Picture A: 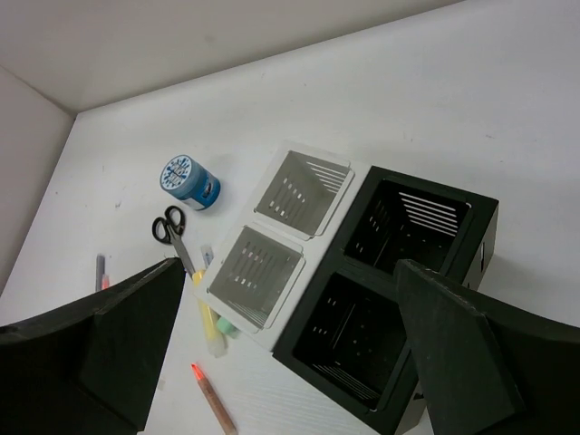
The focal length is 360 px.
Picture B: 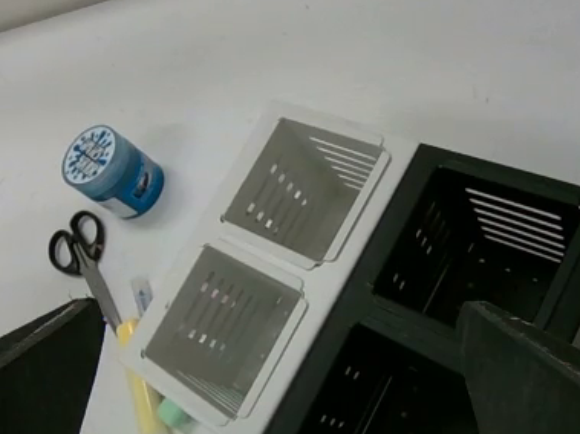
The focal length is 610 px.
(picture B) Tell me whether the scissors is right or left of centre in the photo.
left

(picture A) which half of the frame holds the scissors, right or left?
left

